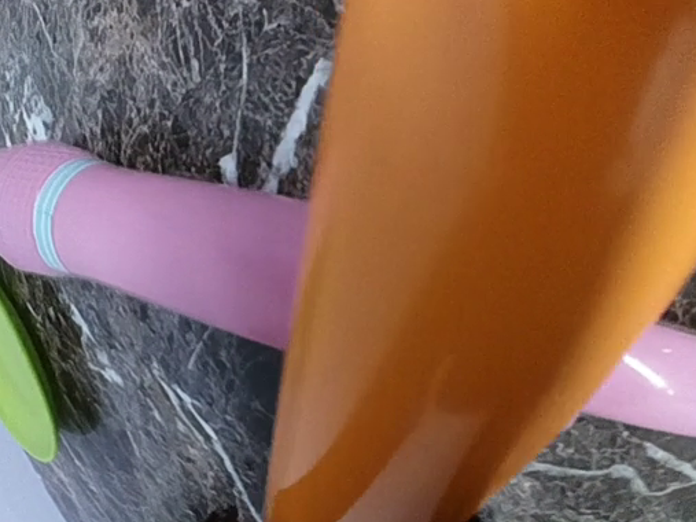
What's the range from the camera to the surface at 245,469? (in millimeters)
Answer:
About 168 mm from the camera.
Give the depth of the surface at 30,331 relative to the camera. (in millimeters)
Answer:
228 mm or so.
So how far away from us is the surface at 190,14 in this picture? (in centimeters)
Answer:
Depth: 11.6 cm.
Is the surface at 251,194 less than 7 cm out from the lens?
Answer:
no
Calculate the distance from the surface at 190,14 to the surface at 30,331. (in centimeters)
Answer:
Somewhere around 21.0 cm.
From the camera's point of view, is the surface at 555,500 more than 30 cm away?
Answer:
no
